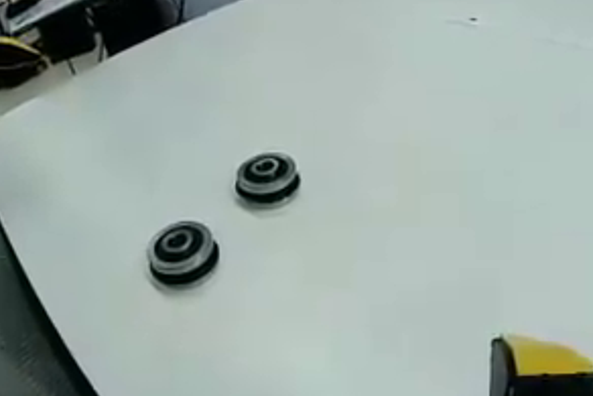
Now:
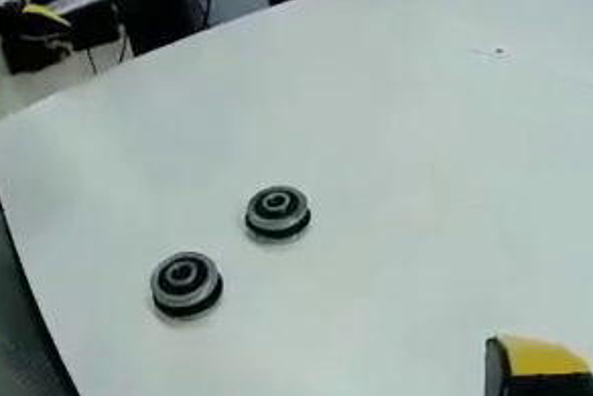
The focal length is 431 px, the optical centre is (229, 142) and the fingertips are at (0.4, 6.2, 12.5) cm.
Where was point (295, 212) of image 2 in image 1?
[284, 175]
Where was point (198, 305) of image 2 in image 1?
[194, 272]
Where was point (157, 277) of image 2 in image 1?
[153, 246]
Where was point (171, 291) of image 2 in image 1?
[167, 259]
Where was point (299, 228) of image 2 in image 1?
[289, 191]
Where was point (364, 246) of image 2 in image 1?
[354, 204]
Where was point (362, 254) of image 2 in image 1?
[353, 212]
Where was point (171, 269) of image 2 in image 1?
[167, 238]
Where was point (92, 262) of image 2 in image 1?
[86, 243]
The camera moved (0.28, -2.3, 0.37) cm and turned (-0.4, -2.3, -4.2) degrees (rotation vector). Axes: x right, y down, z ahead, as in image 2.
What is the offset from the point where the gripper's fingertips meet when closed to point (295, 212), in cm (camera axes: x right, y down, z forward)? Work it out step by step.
Match in image 1: (284, 175)
Lens distortion: small
Without the rotation = (284, 175) rotated by (0.4, 2.3, 4.2) degrees = (299, 177)
Shift in y = 177 - 212 = -35 px
Pixels from centre = 177 - 142 = 35 px
Depth = (focal length * move down - pixels from centre * move ahead) / shift = (431 * (-2.3) - 35 * 0.37) / (-35) = (-991.3 - 12.95) / (-35) = -1004.25 / (-35) = 28.7 cm
Right of the camera = (x - centre x) * depth / focal length = (295 - 229) * 28.7 / 431 = 4.4 cm
Down from the camera = (y - centre y) * depth / focal length = (212 - 142) * 28.7 / 431 = 4.7 cm
Offset = (right, down, depth) - fingertips = (4.4, 4.7, 28.7) - (0.4, 6.2, 12.5) = (4.0, -1.5, 16.2) cm
Between the fingers? no
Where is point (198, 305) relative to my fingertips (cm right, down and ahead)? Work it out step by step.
Match in image 1: (194, 272)
Lens distortion: too large to triangulate
Depth by eye ≈ 23.4 cm
Right of the camera ≈ -1.8 cm
Down from the camera ≈ 9.3 cm
Offset = (right, down, depth) - fingertips = (-1.8, 9.3, 23.4) - (0.4, 6.2, 12.5) = (-2.2, 3.1, 10.9) cm
Between the fingers? no
